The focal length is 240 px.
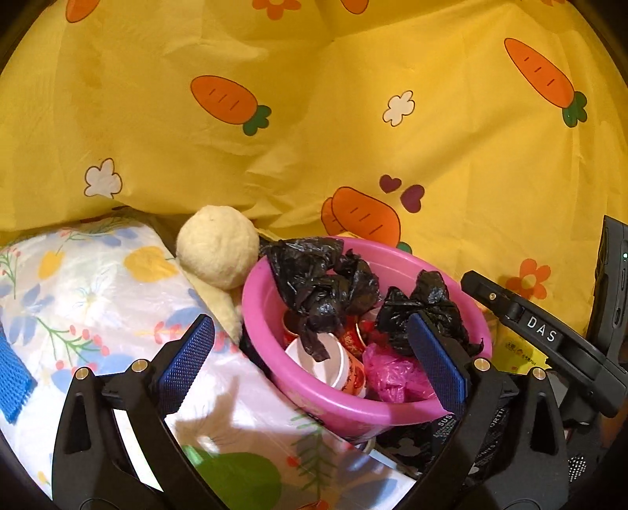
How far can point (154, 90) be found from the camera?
0.252 metres

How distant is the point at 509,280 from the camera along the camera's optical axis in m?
0.285

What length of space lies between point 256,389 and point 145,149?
0.357 m

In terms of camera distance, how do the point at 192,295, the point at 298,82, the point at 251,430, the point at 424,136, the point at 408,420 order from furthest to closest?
the point at 298,82 → the point at 424,136 → the point at 192,295 → the point at 251,430 → the point at 408,420

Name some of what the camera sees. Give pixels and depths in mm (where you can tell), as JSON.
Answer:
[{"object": "white paper cup", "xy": [338, 365], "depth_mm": 182}, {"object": "floral plastic pack", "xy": [98, 294]}, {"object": "pink bag", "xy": [393, 377], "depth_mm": 187}, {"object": "cream plush toy", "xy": [216, 247], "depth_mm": 328}, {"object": "yellow carrot-print cloth", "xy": [314, 118], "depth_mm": 426}, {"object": "pink basin", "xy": [334, 404], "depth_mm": 111}]

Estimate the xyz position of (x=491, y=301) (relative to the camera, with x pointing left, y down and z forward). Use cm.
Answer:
(-12.9, 3.7, 13.3)

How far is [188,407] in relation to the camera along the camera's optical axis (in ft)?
0.477

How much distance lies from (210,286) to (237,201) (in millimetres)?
207

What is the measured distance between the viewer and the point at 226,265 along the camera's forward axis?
0.339 m

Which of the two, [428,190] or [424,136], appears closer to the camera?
[424,136]

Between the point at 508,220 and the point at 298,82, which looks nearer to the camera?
the point at 508,220

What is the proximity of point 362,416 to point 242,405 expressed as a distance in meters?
0.108

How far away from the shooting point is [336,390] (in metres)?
0.119

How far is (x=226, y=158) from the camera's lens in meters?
0.421

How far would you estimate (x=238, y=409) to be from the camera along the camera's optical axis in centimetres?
15.8

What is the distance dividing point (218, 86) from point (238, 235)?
26.9 centimetres

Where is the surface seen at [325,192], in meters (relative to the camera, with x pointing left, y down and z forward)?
(-0.028, -0.110, 0.446)

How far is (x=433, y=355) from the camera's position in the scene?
80mm
